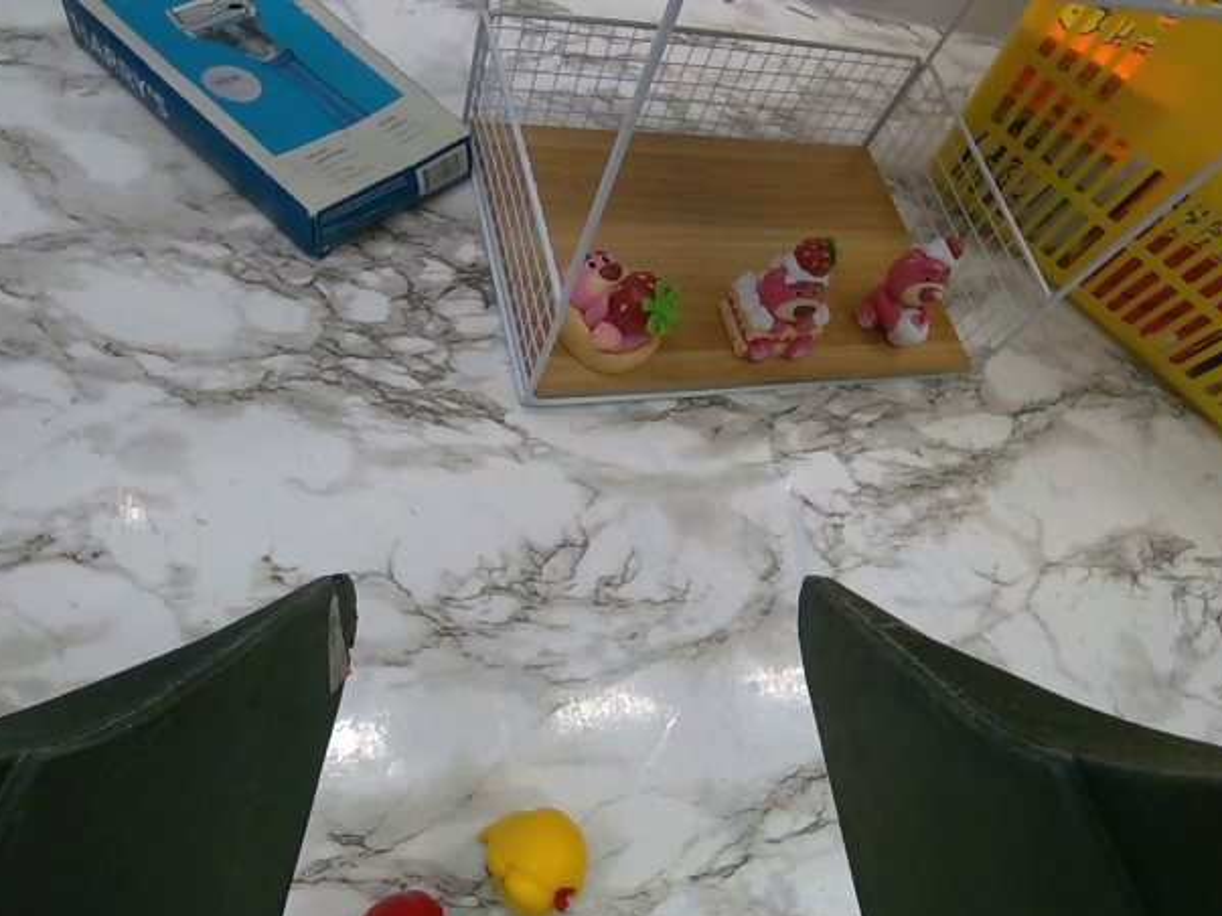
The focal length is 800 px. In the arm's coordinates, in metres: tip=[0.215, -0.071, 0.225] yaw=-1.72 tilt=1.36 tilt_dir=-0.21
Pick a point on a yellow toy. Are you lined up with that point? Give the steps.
Yellow toy: at (536, 852)
Spot straight below the gripper: (453, 766)
Offset right in the image ≈ 0.026 m
Offset up in the image ≈ -0.034 m
Image right, in the arm's axes = (cos(yaw), sin(yaw)) = (cos(-1.72), sin(-1.72)) = (-0.149, -0.989)
Image up, in the arm's axes = (-sin(yaw), cos(yaw)) = (0.989, -0.149)
Move = offset right · image right + offset up · image up = 0.026 · (-0.149, -0.989) + (-0.034) · (0.989, -0.149) = (-0.038, -0.021) m
New position = tip + move = (0.215, -0.071) + (-0.038, -0.021) = (0.177, -0.092) m
Distance to move = √((-0.038)² + (-0.021)²) = 0.043 m
Lined up (within 0.02 m)? 0.043 ≥ 0.02, so no
